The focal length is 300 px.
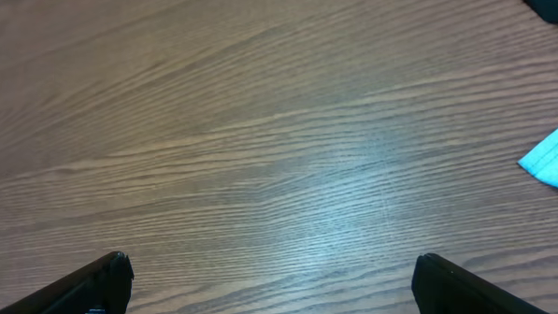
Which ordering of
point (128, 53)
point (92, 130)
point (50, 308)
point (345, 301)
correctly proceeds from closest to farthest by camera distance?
point (50, 308) → point (345, 301) → point (92, 130) → point (128, 53)

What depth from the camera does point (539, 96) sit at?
26.8 cm

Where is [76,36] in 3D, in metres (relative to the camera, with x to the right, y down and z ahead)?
(-0.325, -0.192, 0.473)

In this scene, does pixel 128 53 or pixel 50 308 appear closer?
pixel 50 308

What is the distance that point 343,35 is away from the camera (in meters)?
0.342

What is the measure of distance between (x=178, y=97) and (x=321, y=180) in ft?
0.690

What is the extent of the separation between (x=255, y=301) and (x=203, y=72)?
270mm

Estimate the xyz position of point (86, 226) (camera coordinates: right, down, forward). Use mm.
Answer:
(-226, 82, 349)

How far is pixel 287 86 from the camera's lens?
33.9 cm

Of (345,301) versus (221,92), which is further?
(221,92)

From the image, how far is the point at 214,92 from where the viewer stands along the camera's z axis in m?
0.364

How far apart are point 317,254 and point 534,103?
231 mm

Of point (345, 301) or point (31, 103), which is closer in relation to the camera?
point (345, 301)

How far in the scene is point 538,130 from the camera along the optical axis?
25.9 centimetres

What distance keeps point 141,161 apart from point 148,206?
0.192 ft

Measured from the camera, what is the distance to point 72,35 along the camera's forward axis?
1.564ft

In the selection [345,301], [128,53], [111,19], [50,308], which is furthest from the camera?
[111,19]

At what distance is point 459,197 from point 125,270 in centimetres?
26.0

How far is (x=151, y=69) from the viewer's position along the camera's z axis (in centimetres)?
40.4

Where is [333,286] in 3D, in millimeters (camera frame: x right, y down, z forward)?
(46, 111, 261)

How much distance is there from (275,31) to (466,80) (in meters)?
0.215

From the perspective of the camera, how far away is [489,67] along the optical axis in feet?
0.942

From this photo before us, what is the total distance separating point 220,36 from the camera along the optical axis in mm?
391
